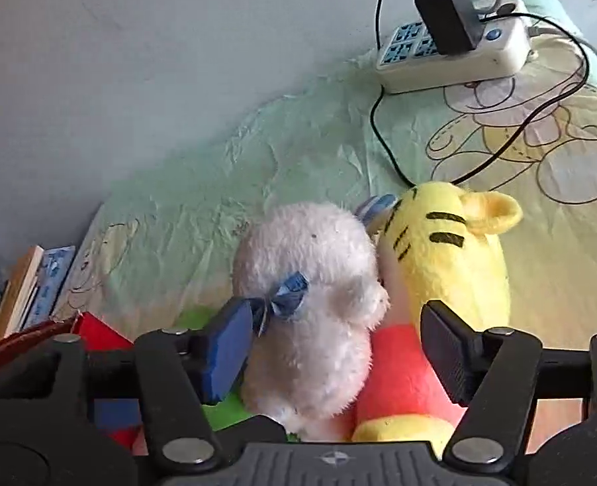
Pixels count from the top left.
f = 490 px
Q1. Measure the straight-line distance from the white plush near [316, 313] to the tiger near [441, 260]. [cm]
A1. 6.1cm

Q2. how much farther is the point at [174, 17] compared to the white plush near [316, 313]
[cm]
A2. 37.1cm

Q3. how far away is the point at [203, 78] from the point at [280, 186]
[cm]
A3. 23.7cm

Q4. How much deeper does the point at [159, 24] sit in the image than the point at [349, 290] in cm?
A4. 37.7cm

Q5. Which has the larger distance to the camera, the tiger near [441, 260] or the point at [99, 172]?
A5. the point at [99, 172]

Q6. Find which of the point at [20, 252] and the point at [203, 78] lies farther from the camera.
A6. the point at [20, 252]

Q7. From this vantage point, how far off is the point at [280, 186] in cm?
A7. 52.4cm

